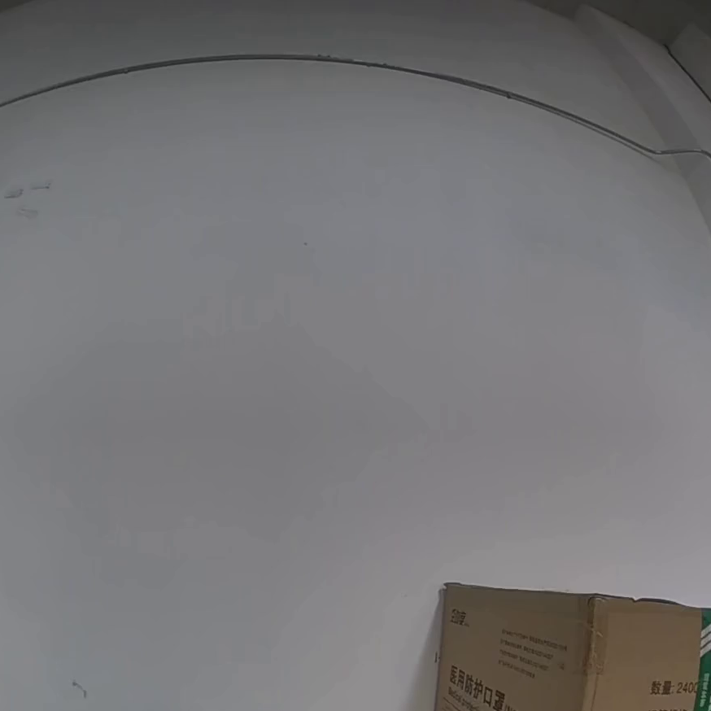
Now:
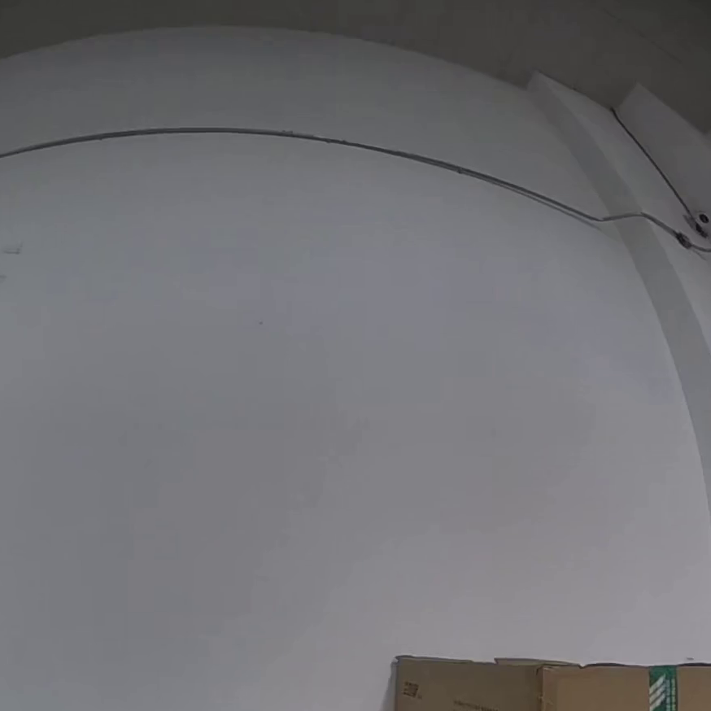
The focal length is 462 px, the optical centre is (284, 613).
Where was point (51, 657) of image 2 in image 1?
[96, 582]
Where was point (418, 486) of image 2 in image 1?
[470, 411]
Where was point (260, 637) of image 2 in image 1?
[306, 560]
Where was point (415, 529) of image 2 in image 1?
[466, 454]
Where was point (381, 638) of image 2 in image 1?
[429, 564]
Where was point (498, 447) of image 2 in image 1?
[552, 374]
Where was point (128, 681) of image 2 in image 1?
[172, 604]
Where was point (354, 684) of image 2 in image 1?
[400, 610]
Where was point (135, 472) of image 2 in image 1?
[178, 395]
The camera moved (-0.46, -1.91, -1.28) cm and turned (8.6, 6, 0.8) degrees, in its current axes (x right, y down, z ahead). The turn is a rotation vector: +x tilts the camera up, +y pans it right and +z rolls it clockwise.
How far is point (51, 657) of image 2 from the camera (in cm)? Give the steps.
Same point in image 1: (96, 582)
Lens distortion: too large to triangulate
Depth by eye ~ 108.3 cm
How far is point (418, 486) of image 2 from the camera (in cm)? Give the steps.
Same point in image 1: (470, 411)
Lens distortion: too large to triangulate
Depth by eye ~ 120.6 cm
